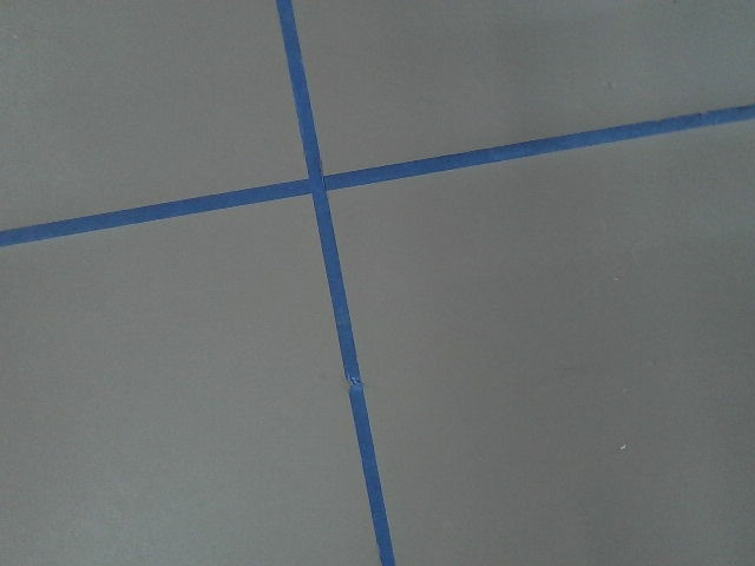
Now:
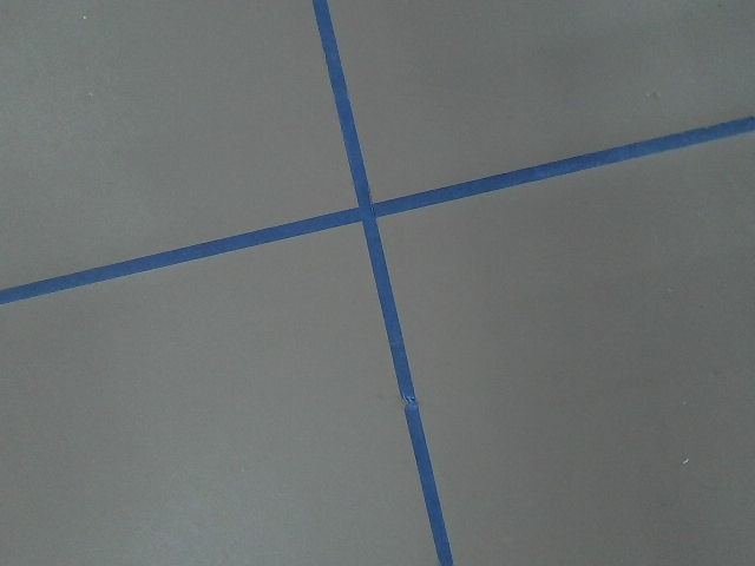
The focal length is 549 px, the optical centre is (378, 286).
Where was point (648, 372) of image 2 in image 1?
[590, 358]
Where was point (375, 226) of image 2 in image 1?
[325, 200]
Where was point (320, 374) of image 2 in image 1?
[261, 352]
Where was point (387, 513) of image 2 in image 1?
[326, 498]
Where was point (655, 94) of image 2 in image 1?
[610, 84]
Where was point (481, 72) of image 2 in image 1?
[441, 47]
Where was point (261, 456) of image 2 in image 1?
[194, 438]
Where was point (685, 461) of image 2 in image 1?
[621, 447]
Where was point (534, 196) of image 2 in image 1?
[489, 178]
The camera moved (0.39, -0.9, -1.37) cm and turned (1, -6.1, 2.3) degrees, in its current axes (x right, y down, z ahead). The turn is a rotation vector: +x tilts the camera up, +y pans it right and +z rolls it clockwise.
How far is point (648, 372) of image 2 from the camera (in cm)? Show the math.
Match in image 1: (590, 358)
Lens distortion: small
Without the rotation = (590, 358) rotated by (-1, 6.1, -2.3) degrees = (664, 361)
Shift in x = 664 − 648 = 16 px
Pixels from centre = 664 − 378 = 286 px
Depth = (focal length × move right − pixels from centre × move ahead) ÷ shift = (549 × 0.39 − 286 × (-1.37)) ÷ 16 = (214.11 − (-391.82)) ÷ 16 = 605.93 ÷ 16 = 37.9 cm
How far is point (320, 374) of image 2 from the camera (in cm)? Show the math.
Match in image 1: (261, 352)
Lens distortion: small
Without the rotation = (261, 352) rotated by (-1, 6.1, -2.3) degrees = (324, 364)
Shift in y = 364 − 374 = -10 px
Pixels from centre = 364 − 286 = 78 px
Depth = (focal length × move down − pixels from centre × move ahead) ÷ shift = (549 × (-0.9) − 78 × (-1.37)) ÷ (-10) = (-494.1 − (-106.86)) ÷ (-10) = -387.24 ÷ (-10) = 38.7 cm
